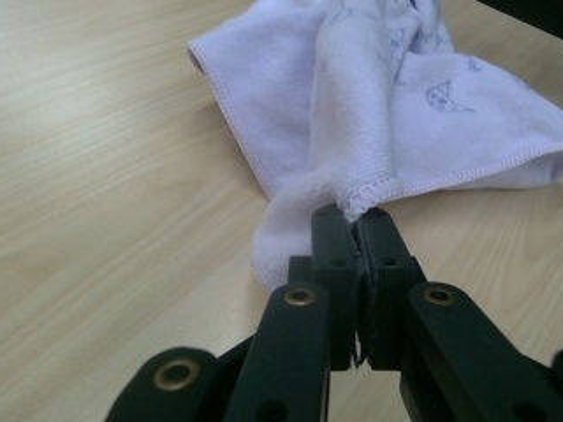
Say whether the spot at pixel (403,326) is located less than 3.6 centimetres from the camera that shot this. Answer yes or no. No
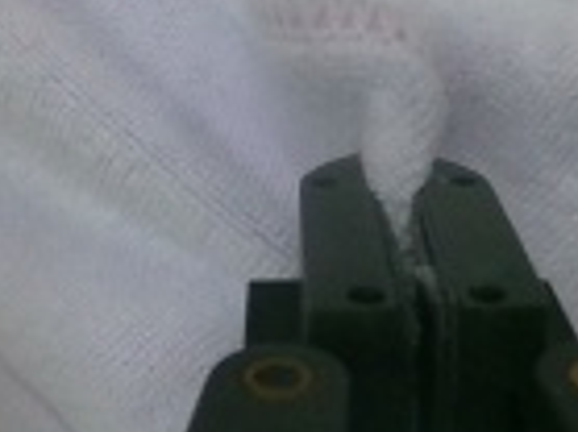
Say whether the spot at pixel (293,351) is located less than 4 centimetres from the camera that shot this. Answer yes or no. No
